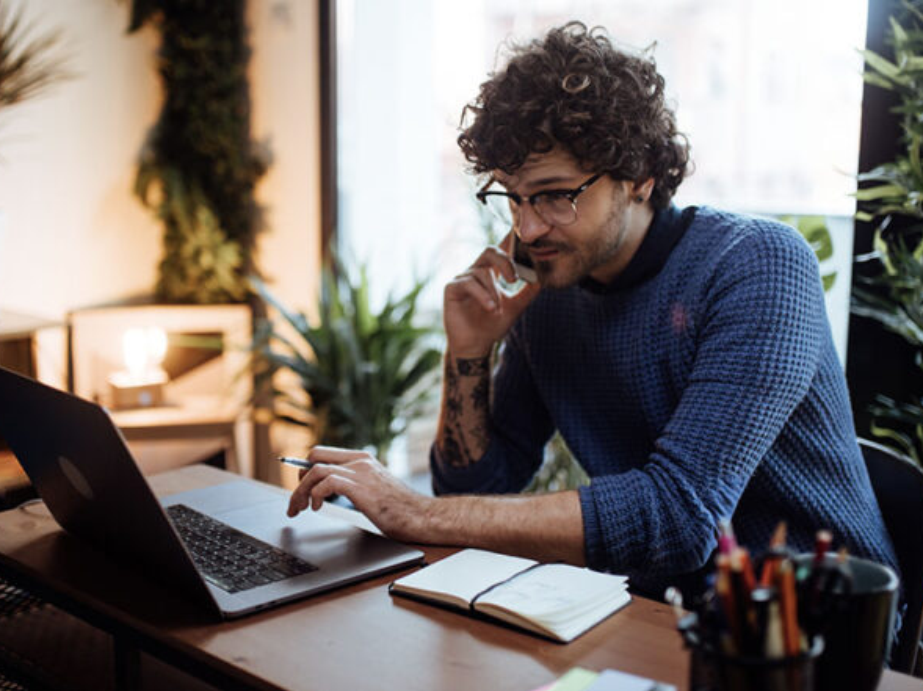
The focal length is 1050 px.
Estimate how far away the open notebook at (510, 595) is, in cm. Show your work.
Endpoints: (411, 573), (609, 617)
Physical span: about 23.2 cm
Span in pixels = sqrt((609 - 411)^2 + (617 - 573)^2) = 203 px
Distance from the camera = focal length * physical span / span in pixels = 1050 * 23.2 / 203 = 120.0 cm
